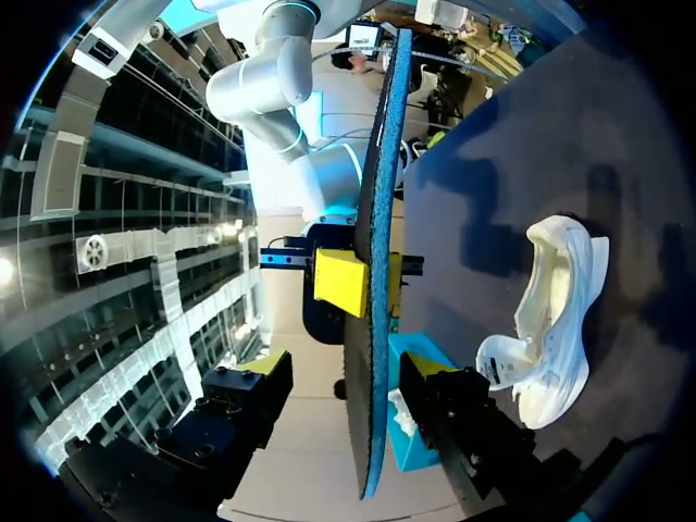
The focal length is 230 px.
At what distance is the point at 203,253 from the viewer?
487.2 centimetres

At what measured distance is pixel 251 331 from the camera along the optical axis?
6.620 meters

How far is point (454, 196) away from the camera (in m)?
0.558

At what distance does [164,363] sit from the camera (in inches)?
119.62

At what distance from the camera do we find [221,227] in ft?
18.097

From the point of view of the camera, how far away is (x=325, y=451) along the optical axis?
5.021 ft

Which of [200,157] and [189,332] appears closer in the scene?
[189,332]

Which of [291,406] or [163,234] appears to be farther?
[163,234]

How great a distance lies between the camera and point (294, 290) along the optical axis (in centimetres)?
258.5

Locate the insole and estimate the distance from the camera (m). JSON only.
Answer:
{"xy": [381, 218], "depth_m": 0.067}

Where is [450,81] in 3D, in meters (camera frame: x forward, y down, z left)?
(1.396, -1.660, -0.937)

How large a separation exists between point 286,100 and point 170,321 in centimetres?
466.8

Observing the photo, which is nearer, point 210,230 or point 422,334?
point 422,334

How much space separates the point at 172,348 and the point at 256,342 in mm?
3554

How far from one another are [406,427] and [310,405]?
1.970 m

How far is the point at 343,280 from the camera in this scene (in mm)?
98

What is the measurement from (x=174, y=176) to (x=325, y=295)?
5.440m

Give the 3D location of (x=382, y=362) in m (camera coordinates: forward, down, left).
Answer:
(0.067, 0.030, -0.011)
